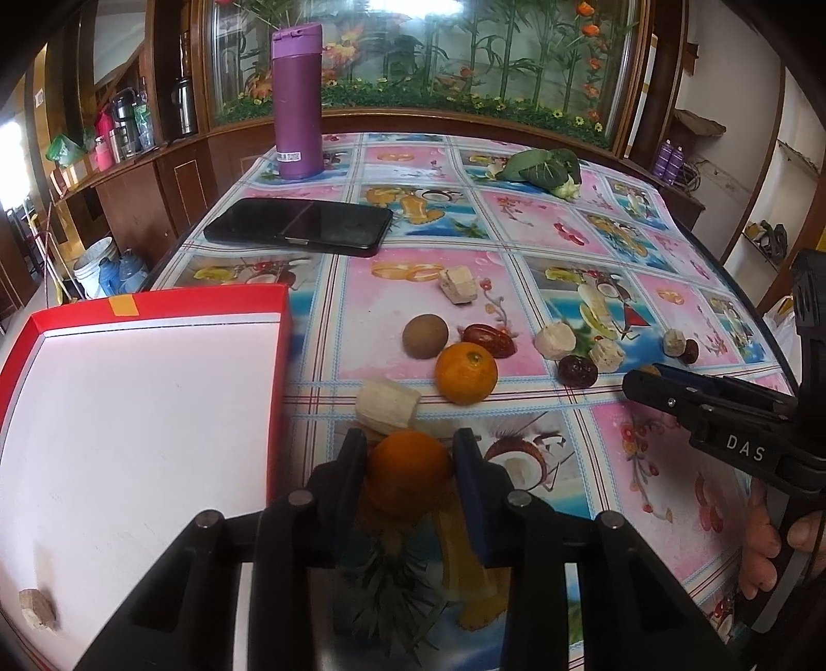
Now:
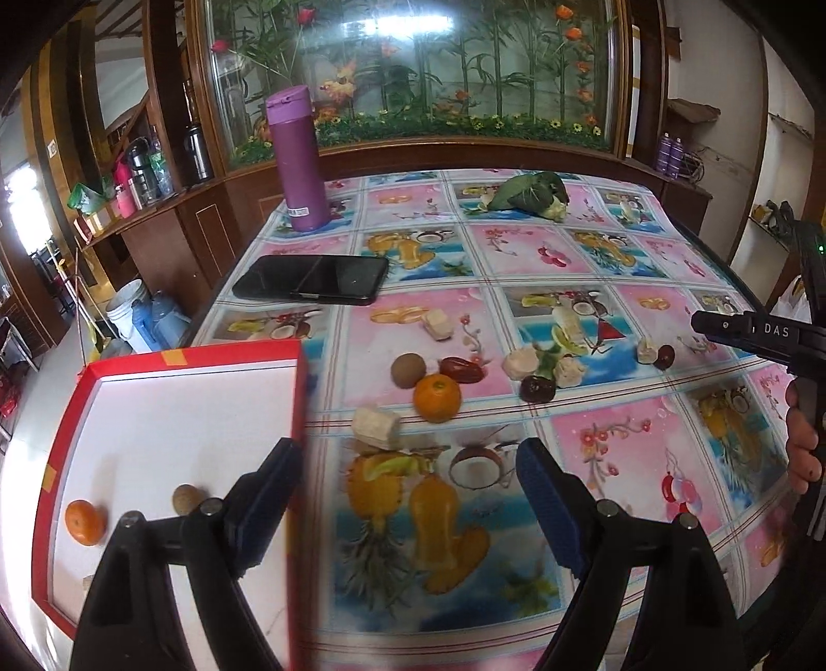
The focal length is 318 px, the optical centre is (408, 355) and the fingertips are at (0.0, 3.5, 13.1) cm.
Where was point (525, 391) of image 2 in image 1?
[564, 373]
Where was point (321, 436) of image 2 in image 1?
[308, 417]
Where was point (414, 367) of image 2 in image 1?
[432, 333]
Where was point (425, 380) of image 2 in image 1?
[452, 349]
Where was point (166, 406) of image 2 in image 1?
[115, 366]
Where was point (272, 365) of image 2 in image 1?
[247, 319]
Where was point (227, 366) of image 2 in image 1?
[190, 318]
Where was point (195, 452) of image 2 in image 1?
[149, 423]
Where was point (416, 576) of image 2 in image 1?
[446, 610]
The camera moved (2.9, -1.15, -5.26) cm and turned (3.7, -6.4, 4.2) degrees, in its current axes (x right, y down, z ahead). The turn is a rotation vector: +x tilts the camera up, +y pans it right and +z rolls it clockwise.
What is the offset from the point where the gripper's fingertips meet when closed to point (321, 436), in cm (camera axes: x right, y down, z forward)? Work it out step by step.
Same point in image 1: (308, 417)
Lens distortion: small
With the camera's turn undone = (308, 417) rotated by (-3.7, 6.4, -4.2) degrees = (350, 442)
Parallax in x = 350 - 321 = 29 px
Pixels from centre = 350 - 408 = -58 px
Depth = (focal length × move right - pixels from centre × move ahead) / parallax = (318 × 2.9 - (-58) × (-5.26)) / 29 = (922.2 - 305.08) / 29 = 617.12 / 29 = 21.3 cm
Right of the camera ≈ -6.1 cm
Down from the camera ≈ 5.7 cm
From the fingertips = (right, down, depth) - fingertips = (-6.1, 5.7, 21.3) - (0.0, 3.5, 13.1) = (-6.1, 2.2, 8.2) cm
Between the fingers? no
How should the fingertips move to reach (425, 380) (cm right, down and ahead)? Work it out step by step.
Same point in image 1: (452, 349)
Lens distortion: small
With the camera's turn undone = (452, 349) rotated by (-3.7, 6.4, -4.2) degrees = (489, 365)
Parallax in x = 489 - 425 = 64 px
Pixels from centre = 489 - 408 = 81 px
Depth = (focal length × move right - pixels from centre × move ahead) / parallax = (318 × 2.9 - 81 × (-5.26)) / 64 = (922.2 - (-426.06)) / 64 = 1348.26 / 64 = 21.1 cm
Right of the camera = (x - centre x) × depth / focal length = (425 - 408) × 21.1 / 318 = 1.1 cm
Down from the camera = (y - centre y) × depth / focal length = (380 - 355) × 21.1 / 318 = 1.7 cm
From the fingertips = (right, down, depth) - fingertips = (1.1, 1.7, 21.1) - (0.0, 3.5, 13.1) = (1.1, -1.8, 8.0) cm
Between the fingers? no
